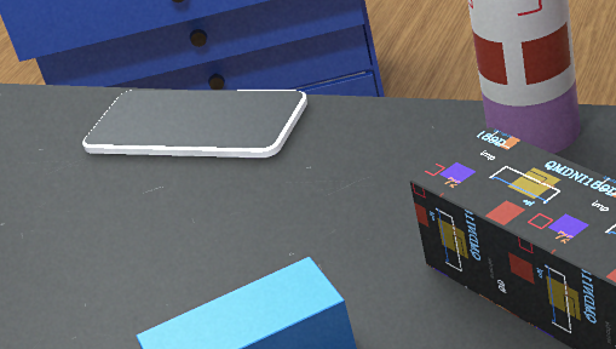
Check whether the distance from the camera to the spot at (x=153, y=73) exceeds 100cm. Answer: yep
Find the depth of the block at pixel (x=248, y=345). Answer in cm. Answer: From the lens, the block at pixel (x=248, y=345) is about 61.1cm away.
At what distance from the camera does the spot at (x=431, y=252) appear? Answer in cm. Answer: The spot at (x=431, y=252) lies at roughly 68.3cm from the camera.
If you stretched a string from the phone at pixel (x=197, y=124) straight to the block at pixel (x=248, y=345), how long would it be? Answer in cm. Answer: The estimated distance from the block at pixel (x=248, y=345) to the phone at pixel (x=197, y=124) is 29.0cm.
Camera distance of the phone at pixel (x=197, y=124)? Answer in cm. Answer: The phone at pixel (x=197, y=124) appears at a camera distance of 86.7cm.
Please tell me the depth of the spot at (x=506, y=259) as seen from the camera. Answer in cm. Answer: Relative to the camera, the spot at (x=506, y=259) sits at a depth of 62.3cm.
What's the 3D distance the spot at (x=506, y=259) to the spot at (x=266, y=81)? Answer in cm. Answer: The actual distance between the spot at (x=506, y=259) and the spot at (x=266, y=81) is close to 136.9cm.
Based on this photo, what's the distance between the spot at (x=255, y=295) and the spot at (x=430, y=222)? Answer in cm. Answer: The 3D distance between the spot at (x=255, y=295) and the spot at (x=430, y=222) comes to 10.7cm.
